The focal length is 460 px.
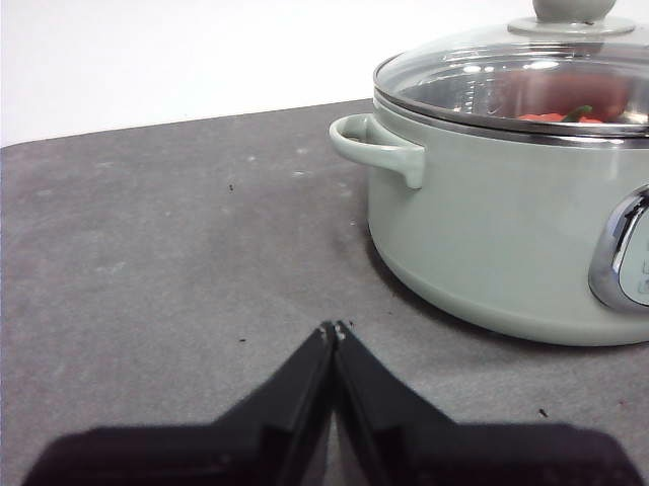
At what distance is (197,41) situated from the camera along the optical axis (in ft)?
2.30

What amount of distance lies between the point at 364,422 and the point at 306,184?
44.1 cm

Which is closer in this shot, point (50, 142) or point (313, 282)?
point (313, 282)

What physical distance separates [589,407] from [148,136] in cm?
66.0

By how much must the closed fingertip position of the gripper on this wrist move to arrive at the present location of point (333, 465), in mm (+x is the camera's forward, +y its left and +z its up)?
(97, -1, -84)

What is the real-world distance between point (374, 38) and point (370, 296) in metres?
0.57

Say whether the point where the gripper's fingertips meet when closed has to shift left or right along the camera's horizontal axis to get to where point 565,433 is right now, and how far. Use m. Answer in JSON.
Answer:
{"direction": "right", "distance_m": 0.028}

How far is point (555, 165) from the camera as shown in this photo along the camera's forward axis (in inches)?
8.21

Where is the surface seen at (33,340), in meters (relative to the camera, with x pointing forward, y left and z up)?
(0.319, 0.205, -0.067)

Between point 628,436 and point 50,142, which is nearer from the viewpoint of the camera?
point 628,436

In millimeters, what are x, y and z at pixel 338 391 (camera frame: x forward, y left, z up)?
(107, -1, -35)

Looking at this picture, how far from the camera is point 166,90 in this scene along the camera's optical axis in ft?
2.38

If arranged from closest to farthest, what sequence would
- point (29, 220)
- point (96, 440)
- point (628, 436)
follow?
point (96, 440) < point (628, 436) < point (29, 220)

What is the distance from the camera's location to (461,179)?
236 millimetres

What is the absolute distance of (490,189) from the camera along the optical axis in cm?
22.9

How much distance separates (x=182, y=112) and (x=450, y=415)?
664 millimetres

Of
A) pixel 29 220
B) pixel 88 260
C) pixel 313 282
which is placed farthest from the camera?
pixel 29 220

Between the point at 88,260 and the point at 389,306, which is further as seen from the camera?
the point at 88,260

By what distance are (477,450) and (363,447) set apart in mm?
33

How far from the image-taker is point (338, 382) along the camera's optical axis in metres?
0.11

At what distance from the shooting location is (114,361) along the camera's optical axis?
0.30 metres

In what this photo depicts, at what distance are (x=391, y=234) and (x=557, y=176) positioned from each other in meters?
0.11

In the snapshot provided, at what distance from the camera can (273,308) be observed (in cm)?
33.1

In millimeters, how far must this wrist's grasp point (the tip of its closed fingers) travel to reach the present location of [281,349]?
171

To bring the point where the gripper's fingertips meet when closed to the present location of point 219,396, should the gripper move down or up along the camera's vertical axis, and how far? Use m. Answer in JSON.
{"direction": "down", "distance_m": 0.062}

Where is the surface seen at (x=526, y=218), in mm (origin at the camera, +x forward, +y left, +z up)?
(225, -95, 12)

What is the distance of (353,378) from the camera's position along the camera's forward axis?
95mm
